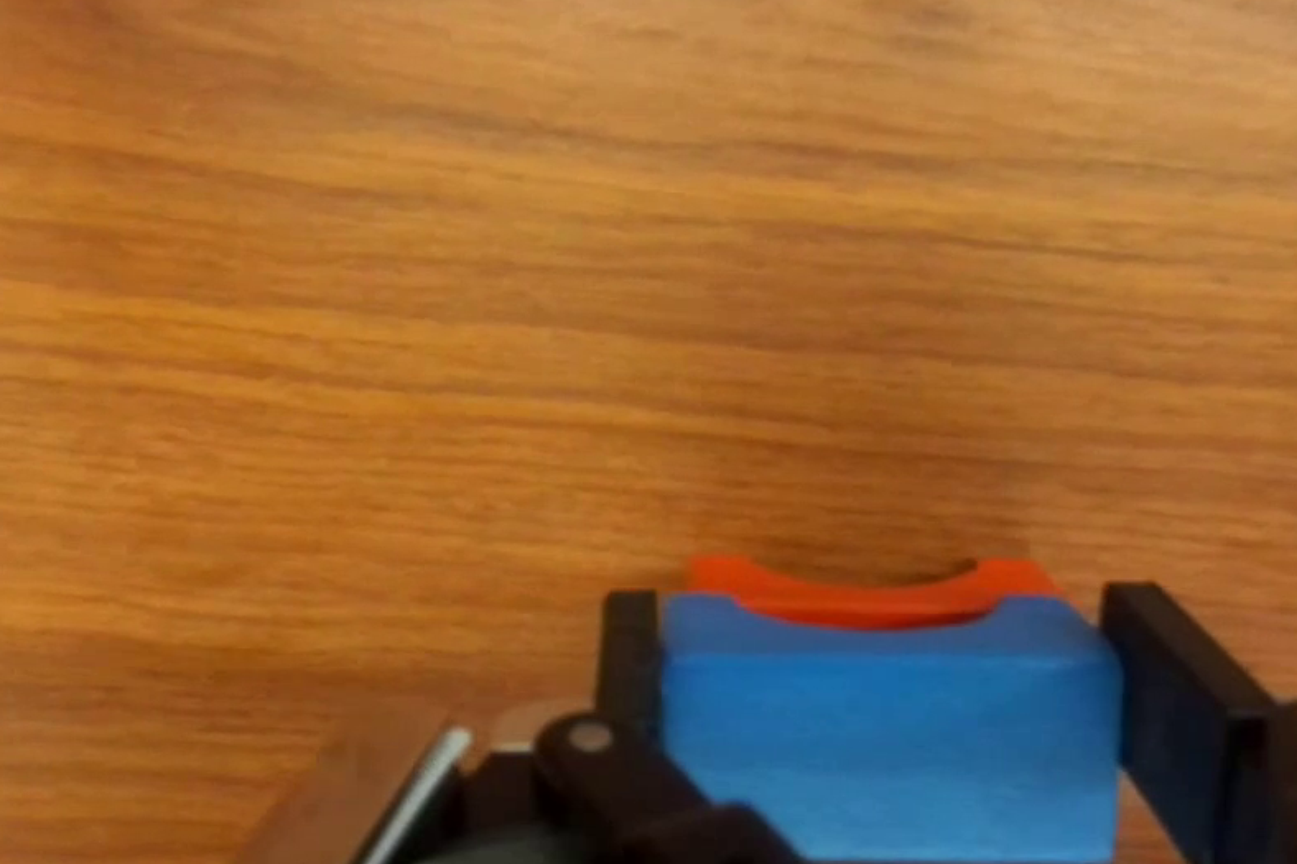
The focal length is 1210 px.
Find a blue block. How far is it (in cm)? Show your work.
Pixel: (892, 752)
Edges: (890, 860), (892, 630)
Apparent size = sqrt((892 - 890)^2 + (860 - 630)^2) = 230 px
Physical size ≈ 3.0 cm
Depth = focal length * physical size / apparent size = 1210 * 3.0 / 230 = 15.8 cm
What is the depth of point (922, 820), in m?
0.158
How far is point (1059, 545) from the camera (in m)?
0.220
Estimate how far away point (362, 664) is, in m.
0.228
